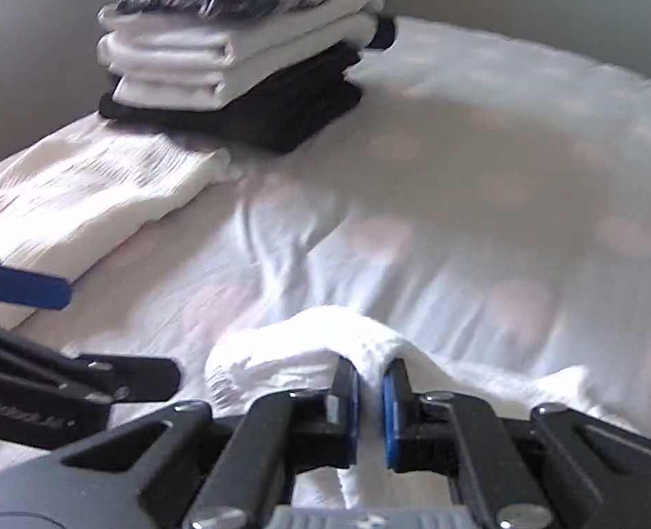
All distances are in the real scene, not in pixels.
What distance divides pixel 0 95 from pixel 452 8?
64.46 inches

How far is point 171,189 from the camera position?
52.5 cm

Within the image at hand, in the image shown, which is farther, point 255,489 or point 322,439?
point 322,439

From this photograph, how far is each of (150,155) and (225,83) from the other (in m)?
0.13

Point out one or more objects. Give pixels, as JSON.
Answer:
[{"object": "white crinkled cotton garment", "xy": [307, 355]}]

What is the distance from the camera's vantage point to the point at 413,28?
1.10m

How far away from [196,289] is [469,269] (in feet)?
0.80

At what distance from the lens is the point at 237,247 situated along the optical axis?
493mm

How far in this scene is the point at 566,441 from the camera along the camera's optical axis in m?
0.07

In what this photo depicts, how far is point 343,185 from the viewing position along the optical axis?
57.0cm

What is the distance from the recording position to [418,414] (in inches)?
3.82

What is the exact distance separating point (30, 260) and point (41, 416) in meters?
0.33

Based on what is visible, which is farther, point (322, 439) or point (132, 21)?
point (132, 21)

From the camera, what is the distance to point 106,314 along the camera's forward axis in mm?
426

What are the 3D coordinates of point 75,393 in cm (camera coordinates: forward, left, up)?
(14.8, 8.0, -4.1)

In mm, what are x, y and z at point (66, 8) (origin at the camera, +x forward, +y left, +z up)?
(1273, 784, 740)

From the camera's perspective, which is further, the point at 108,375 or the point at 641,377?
the point at 641,377

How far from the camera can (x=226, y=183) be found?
1.890 feet
